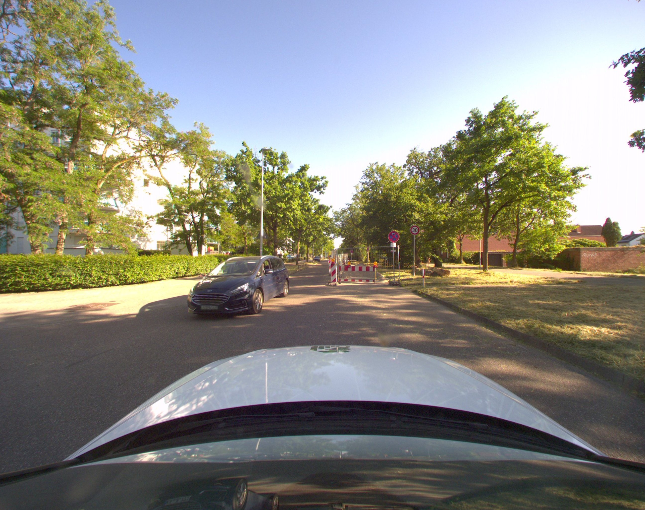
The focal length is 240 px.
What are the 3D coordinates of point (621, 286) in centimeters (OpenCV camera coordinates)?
(1207, 132, 988)

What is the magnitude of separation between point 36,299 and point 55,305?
2.05 m

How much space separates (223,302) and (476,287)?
959 centimetres

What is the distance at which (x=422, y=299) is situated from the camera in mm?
8542

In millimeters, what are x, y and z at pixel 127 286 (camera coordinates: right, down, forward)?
(-10316, 1654, 12450)

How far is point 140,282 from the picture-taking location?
13416 mm

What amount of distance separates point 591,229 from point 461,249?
47.5 metres

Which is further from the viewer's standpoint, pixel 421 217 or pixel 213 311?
pixel 421 217

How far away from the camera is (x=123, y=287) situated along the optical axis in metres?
12.2

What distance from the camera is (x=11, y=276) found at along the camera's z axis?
394 inches

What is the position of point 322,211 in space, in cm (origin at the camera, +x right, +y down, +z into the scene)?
(-65, -609, 3502)

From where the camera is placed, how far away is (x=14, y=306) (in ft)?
26.6

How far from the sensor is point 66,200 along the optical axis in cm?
1609

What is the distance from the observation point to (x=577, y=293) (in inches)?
322

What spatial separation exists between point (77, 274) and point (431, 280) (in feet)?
56.0

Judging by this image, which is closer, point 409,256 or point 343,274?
point 343,274

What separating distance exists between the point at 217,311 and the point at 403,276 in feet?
37.0

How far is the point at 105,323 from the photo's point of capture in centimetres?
614

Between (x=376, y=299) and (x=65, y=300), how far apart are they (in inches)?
453

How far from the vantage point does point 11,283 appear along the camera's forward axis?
32.8ft

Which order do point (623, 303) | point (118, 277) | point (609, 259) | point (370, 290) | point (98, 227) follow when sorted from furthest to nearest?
point (609, 259) → point (98, 227) → point (118, 277) → point (370, 290) → point (623, 303)

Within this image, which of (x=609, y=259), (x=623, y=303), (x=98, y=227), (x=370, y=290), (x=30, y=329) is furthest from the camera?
(x=609, y=259)
